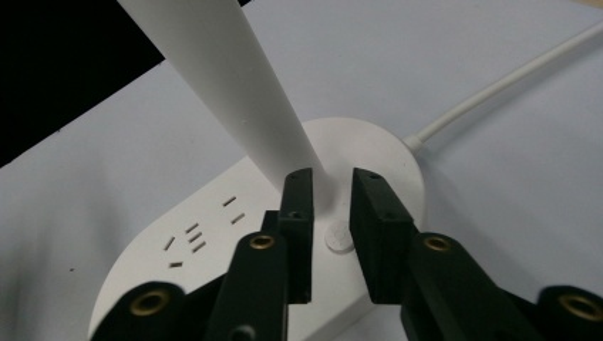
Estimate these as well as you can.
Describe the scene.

A white device with a rounded base and a slanted post sits on a pale surface, with a white cable coming out of the base. The base has a round button and a group of small slots or bars. Two black gripper fingers with brass-coloured fasteners reach in from the bottom, and a dark area fills the upper left corner.

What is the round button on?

The white rounded base.

Relative to the button located at (339, 236), how far back does the point at (403, 36) sit?

101 mm

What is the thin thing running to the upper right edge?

It is a white cable.

